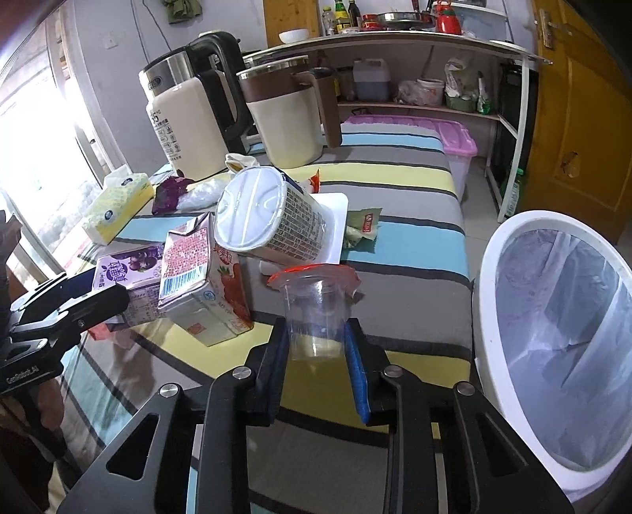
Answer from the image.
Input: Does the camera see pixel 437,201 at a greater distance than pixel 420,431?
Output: yes
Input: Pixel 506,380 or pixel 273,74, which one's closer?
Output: pixel 506,380
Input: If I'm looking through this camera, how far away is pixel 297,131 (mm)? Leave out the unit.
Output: 251
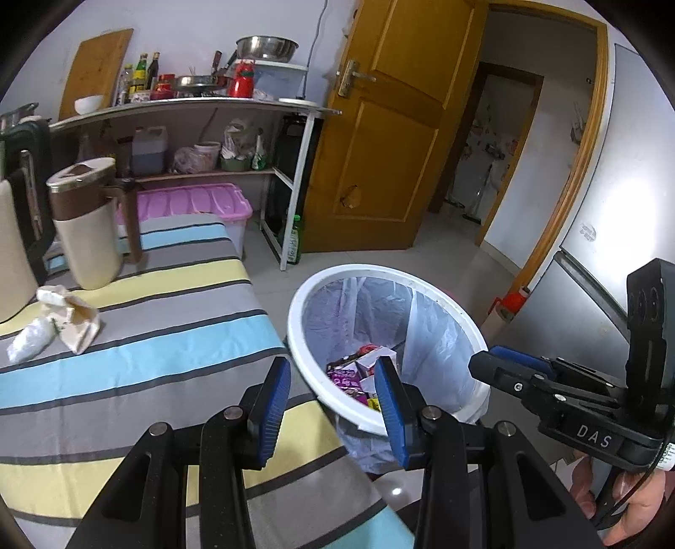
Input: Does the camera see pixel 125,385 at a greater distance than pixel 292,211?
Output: no
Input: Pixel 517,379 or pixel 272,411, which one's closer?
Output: pixel 272,411
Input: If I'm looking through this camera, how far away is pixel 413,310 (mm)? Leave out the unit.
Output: 374
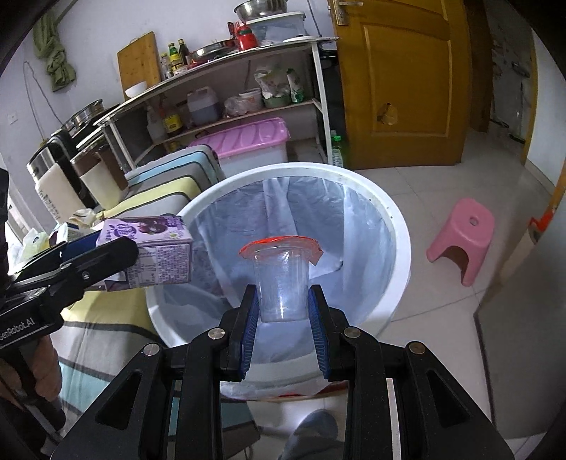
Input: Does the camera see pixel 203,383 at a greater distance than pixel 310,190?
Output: no
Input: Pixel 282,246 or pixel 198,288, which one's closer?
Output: pixel 282,246
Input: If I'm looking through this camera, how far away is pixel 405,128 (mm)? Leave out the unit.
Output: 924
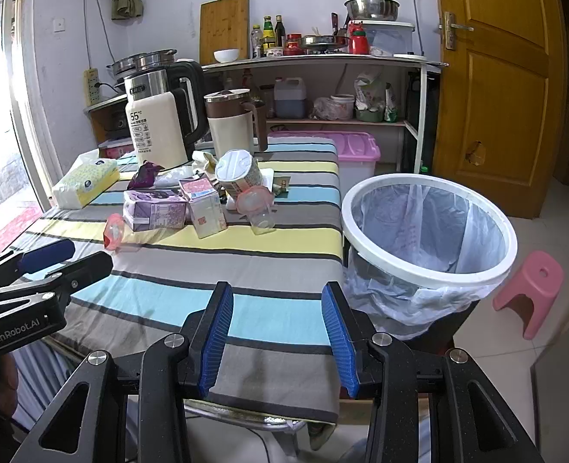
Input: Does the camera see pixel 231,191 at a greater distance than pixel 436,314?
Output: yes
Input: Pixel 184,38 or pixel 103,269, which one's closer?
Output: pixel 103,269
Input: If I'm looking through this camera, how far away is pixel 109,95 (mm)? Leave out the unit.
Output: 1237
